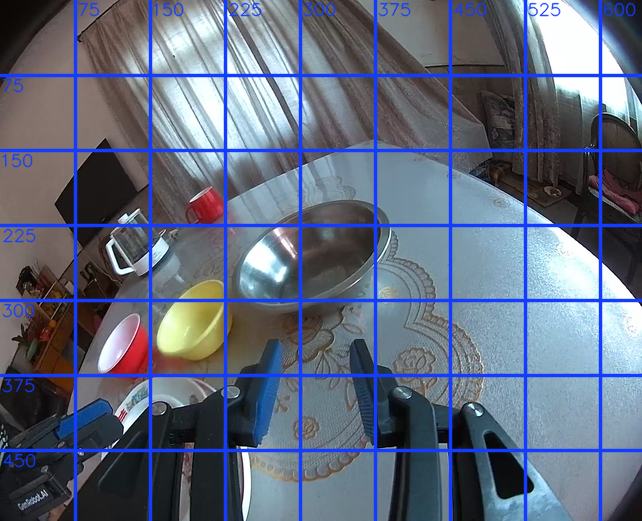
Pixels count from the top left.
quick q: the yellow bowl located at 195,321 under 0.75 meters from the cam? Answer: yes
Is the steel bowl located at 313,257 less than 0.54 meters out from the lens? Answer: yes
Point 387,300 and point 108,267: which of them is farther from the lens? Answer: point 108,267
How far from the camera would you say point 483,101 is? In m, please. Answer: approximately 1.432 meters
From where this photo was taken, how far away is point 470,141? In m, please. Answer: approximately 1.304 meters
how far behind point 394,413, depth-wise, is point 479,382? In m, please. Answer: approximately 0.069 meters
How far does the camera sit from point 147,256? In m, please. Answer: approximately 0.569 meters
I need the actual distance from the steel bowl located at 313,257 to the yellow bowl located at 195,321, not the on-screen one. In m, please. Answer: approximately 0.185 meters
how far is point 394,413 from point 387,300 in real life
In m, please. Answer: approximately 0.168 meters
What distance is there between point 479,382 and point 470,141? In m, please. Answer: approximately 1.867 meters
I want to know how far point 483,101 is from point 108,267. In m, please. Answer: approximately 3.985 meters
